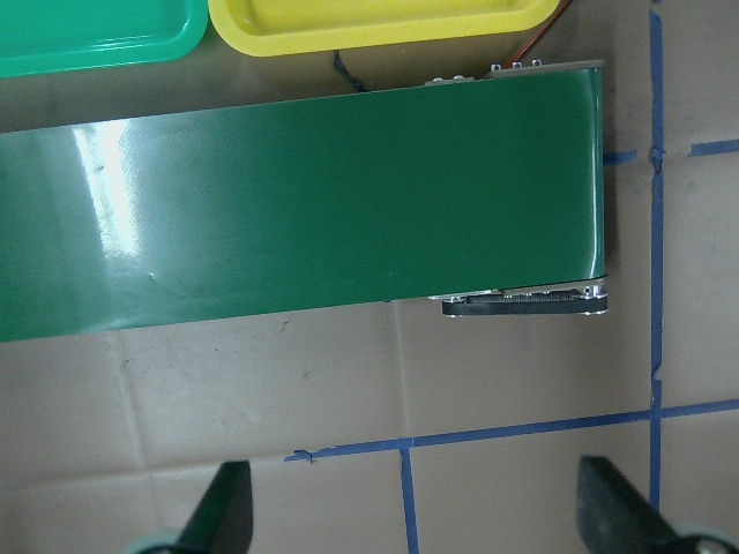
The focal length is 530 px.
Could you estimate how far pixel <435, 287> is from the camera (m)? About 0.40 m.
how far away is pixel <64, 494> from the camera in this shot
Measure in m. About 0.51 m.
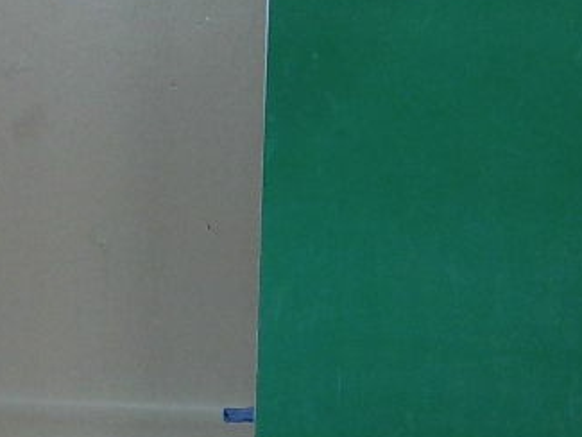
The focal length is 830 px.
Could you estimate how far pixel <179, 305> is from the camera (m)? About 0.40 m.
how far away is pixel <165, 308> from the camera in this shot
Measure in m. About 0.40 m.
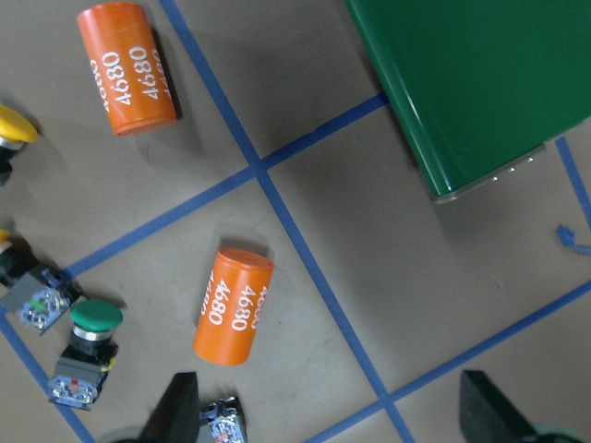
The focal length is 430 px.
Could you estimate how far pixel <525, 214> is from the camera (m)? About 0.38 m.
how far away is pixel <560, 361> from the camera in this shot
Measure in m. About 0.40 m.
